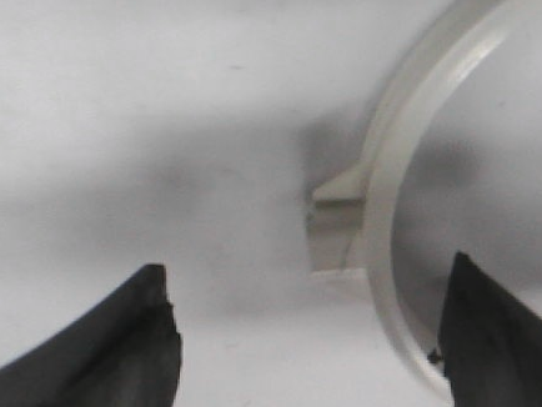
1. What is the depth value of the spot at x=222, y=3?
Roughly 12.6 centimetres
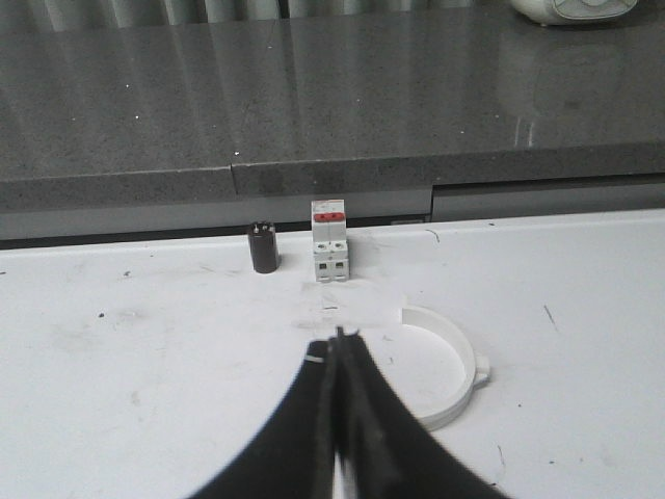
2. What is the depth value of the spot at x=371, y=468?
Roughly 6.7 centimetres
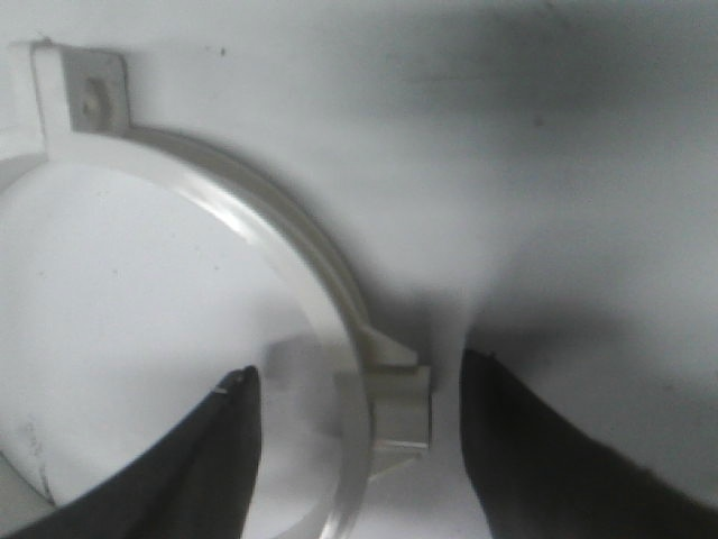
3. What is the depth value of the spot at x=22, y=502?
Roughly 15.0 centimetres
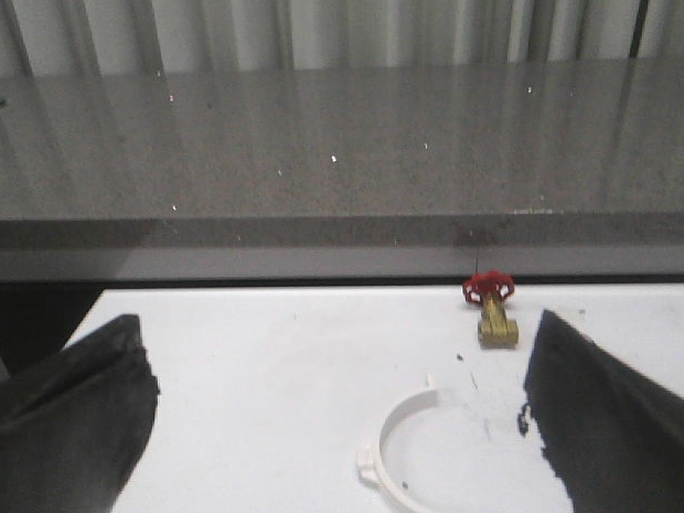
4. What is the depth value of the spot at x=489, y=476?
Roughly 40.7 centimetres
